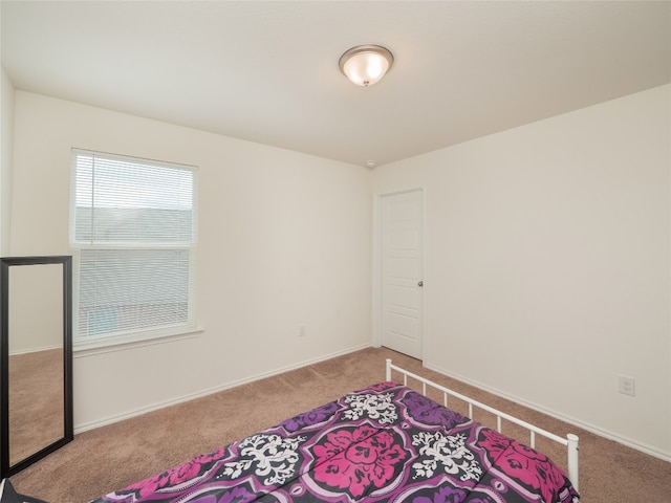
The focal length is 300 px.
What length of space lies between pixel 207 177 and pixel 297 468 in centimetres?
251

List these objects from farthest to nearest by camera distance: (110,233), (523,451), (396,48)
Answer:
(110,233) > (396,48) > (523,451)

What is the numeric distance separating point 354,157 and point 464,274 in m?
1.86

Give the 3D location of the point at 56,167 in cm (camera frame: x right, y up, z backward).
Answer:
(-206, 62, -220)

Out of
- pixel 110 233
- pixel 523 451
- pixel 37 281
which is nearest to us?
pixel 523 451

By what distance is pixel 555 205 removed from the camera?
2463 mm

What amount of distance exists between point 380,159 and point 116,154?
2.71 meters

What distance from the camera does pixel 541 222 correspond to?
254 centimetres

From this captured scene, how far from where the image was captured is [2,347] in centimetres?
178

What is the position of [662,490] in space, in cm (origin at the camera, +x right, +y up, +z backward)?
(188, -138, -171)

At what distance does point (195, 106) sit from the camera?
2.31 metres

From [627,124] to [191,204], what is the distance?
352 cm

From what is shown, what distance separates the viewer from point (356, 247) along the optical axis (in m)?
4.03

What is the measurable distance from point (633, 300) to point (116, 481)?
141 inches

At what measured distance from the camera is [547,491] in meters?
1.06

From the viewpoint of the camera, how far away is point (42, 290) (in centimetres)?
203

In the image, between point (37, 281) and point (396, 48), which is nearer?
point (396, 48)

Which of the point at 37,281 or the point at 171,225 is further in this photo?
the point at 171,225

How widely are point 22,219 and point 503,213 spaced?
3855mm

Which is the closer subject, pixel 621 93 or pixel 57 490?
pixel 57 490

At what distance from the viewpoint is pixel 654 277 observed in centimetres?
202

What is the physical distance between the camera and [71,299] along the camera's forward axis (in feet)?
7.08

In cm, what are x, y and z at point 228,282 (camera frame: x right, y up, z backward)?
(-107, -31, -296)
